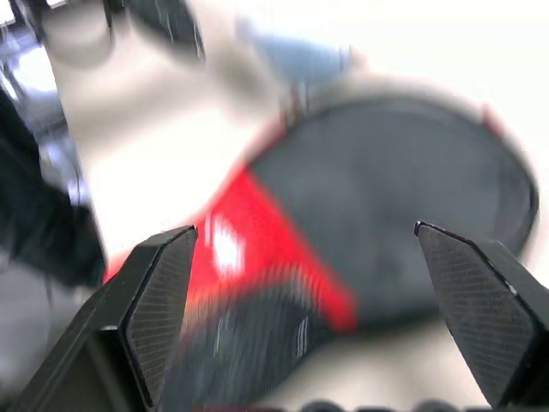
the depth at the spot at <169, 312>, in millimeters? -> 79 mm
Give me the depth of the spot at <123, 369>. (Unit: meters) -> 0.062 m
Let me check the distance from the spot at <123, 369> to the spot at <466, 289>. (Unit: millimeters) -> 77 mm
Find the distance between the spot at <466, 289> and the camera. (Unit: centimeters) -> 8.0 cm
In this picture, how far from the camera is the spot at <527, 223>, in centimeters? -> 19.2 cm
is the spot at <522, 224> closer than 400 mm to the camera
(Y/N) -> Y
